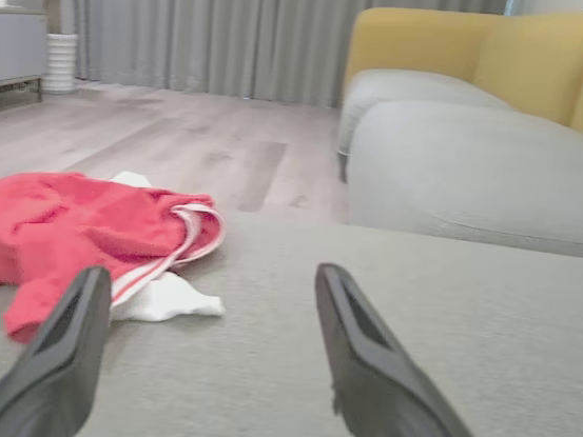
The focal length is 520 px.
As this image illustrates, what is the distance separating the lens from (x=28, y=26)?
2.575 m

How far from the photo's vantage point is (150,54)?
377.0cm

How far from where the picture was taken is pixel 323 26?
3.668m

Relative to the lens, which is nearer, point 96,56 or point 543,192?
point 543,192

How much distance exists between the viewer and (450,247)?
1.588 feet

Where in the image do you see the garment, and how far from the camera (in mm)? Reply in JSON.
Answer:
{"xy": [52, 233], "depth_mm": 290}

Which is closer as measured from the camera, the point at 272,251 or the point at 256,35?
the point at 272,251

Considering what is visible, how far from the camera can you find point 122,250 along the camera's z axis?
33.0 centimetres

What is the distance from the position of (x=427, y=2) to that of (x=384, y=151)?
286.6 cm

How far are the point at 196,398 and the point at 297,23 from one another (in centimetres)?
370.6

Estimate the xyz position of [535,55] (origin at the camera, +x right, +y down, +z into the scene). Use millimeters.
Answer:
(870, -589, 2030)

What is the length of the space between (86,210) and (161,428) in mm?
217

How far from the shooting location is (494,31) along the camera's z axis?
2.647 meters

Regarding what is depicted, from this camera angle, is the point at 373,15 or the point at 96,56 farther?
the point at 96,56

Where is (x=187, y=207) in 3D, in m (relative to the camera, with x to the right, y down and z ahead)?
(-0.083, -0.008, 0.404)

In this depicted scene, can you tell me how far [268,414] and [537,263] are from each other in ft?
1.017

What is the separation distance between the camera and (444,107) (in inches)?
58.52

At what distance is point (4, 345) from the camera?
276 mm
